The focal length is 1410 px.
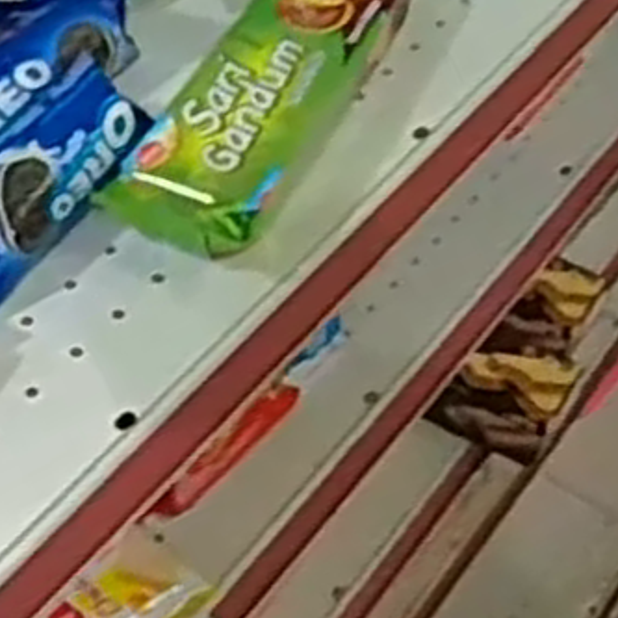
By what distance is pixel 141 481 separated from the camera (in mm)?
518

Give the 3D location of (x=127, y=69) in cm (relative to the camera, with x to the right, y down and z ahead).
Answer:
(-8.5, -11.2, 64.8)

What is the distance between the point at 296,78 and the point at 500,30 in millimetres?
149

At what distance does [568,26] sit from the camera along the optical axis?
0.735m

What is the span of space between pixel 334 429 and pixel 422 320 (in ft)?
0.315

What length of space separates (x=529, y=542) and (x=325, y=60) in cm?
99.1

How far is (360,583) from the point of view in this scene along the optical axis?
934 mm

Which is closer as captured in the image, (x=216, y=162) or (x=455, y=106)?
(x=216, y=162)

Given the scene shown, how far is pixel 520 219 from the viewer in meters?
0.906

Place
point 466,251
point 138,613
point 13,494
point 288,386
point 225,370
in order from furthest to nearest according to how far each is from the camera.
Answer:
1. point 466,251
2. point 288,386
3. point 138,613
4. point 225,370
5. point 13,494

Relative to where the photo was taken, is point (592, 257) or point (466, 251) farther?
point (592, 257)

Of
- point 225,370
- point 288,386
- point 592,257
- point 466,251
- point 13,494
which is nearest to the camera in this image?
point 13,494

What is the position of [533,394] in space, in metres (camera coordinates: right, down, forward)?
(0.156, 0.059, 1.012)

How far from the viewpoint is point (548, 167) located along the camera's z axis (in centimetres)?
92.0

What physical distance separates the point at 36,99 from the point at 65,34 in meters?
0.039

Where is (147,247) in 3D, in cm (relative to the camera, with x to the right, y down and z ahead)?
(-6.5, -2.5, 56.8)

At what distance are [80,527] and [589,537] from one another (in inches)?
43.58

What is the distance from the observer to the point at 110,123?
1.873ft

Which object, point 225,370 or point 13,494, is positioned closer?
point 13,494

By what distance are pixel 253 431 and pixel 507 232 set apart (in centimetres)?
24.4

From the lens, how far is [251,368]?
55.8 cm

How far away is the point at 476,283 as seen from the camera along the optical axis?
86.7cm

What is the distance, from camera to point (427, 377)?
0.817 meters
